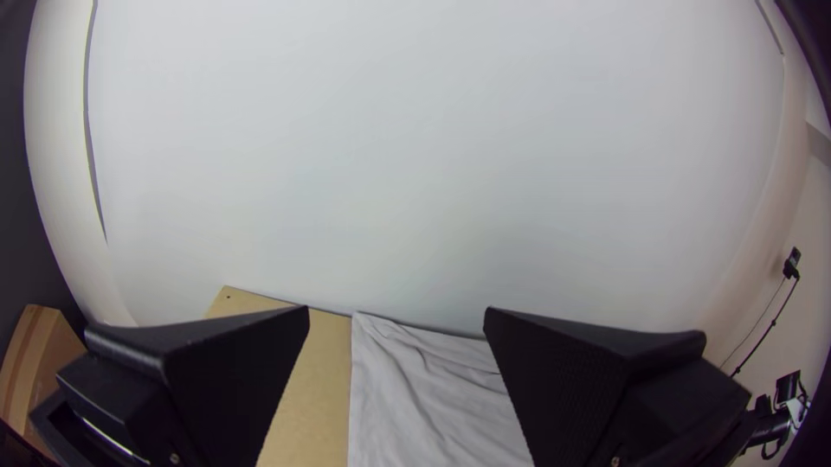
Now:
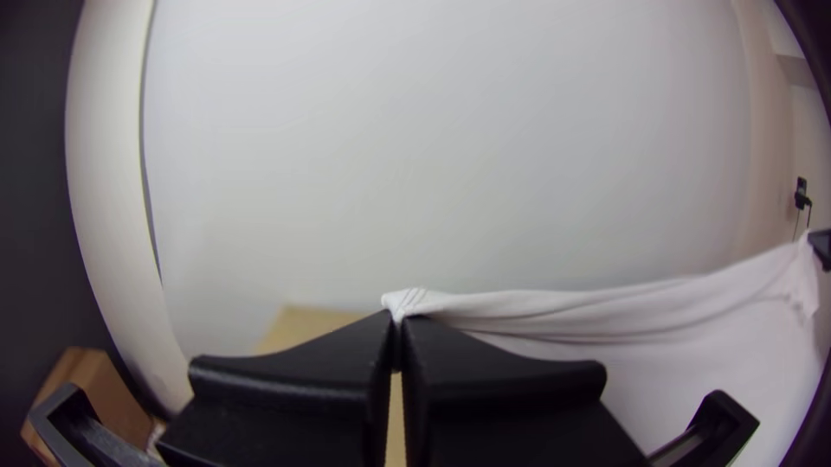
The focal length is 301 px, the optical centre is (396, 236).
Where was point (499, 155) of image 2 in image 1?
[485, 158]
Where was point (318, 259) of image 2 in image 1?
[254, 245]
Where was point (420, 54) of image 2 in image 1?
[406, 11]
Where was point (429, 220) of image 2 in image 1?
[383, 221]
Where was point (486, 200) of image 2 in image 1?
[457, 208]
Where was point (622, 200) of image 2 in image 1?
[616, 231]
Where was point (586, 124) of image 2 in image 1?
[601, 141]
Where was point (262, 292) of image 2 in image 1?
[198, 269]
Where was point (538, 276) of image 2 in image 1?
[501, 294]
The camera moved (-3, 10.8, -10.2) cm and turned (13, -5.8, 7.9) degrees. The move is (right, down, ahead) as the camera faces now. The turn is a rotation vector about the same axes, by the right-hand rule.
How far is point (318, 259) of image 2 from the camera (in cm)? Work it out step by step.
Match in image 1: (254, 245)
Lens distortion: too large to triangulate
Depth ~ 58.1 cm
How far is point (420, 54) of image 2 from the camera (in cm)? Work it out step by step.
Match in image 1: (406, 11)
Lens distortion: too large to triangulate
Depth ~ 44.6 cm
